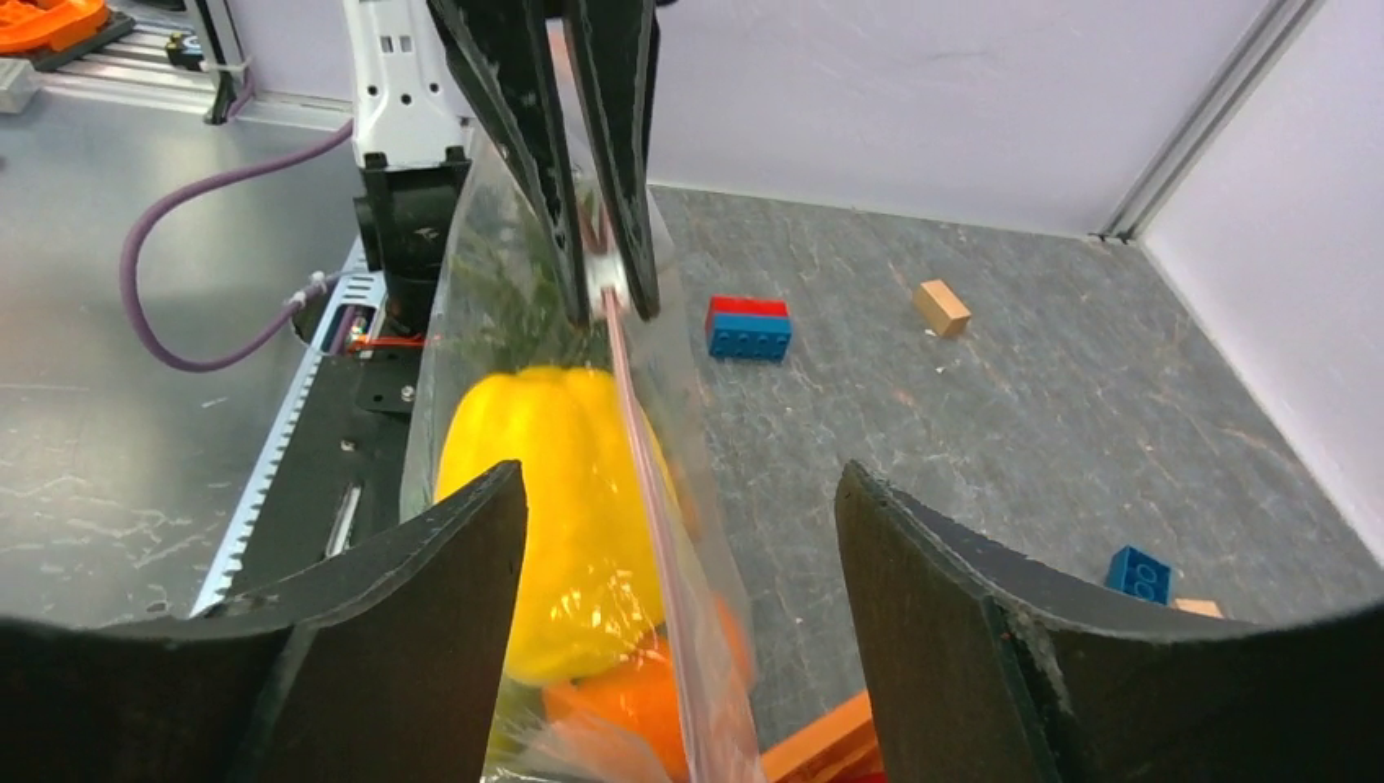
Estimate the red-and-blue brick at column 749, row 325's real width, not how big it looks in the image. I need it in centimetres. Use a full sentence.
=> A gripper closing on the red-and-blue brick at column 749, row 325 needs an opening of about 7.0 cm.
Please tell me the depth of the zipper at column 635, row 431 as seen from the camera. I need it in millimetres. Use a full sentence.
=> The z-distance from the camera to the zipper at column 635, row 431 is 150 mm.
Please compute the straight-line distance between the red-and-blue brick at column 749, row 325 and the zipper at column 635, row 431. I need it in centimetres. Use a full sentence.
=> The real-world distance between the red-and-blue brick at column 749, row 325 and the zipper at column 635, row 431 is approximately 42.6 cm.
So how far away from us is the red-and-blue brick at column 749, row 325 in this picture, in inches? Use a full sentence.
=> In camera coordinates, the red-and-blue brick at column 749, row 325 has a depth of 22.3 in.
